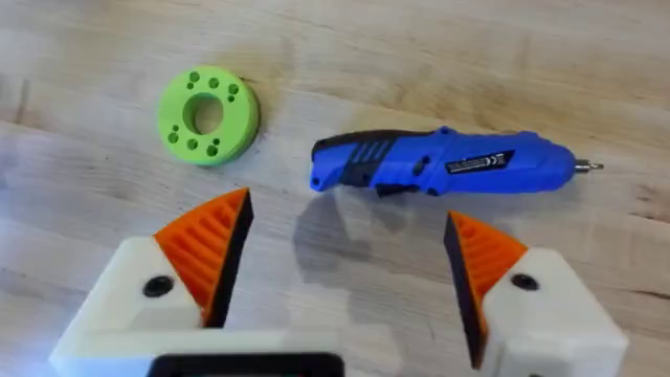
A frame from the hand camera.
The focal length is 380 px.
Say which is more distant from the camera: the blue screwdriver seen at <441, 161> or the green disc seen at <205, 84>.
the green disc
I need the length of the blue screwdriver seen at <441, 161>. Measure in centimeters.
19.4 cm
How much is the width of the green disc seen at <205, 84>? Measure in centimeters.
9.0 cm
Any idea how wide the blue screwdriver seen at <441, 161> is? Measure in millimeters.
47 mm
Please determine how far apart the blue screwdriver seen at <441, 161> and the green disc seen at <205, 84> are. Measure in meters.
0.214 m
